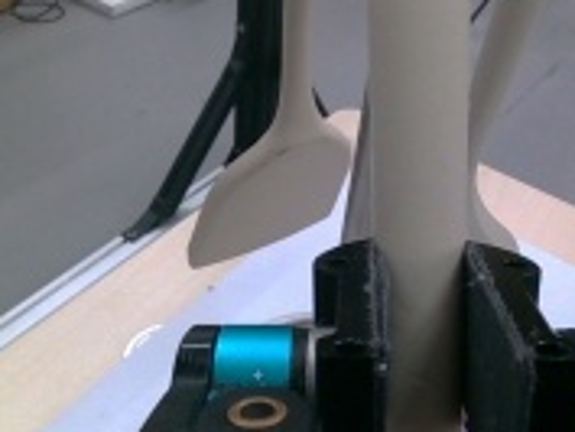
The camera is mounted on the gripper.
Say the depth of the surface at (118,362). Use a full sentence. From the viewpoint of this photo, the surface at (118,362) is 1.4ft away.
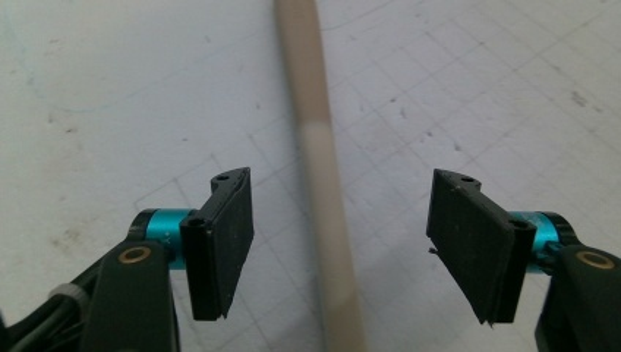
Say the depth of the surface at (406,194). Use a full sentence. From the viewpoint of this photo, the surface at (406,194) is 0.5ft away.
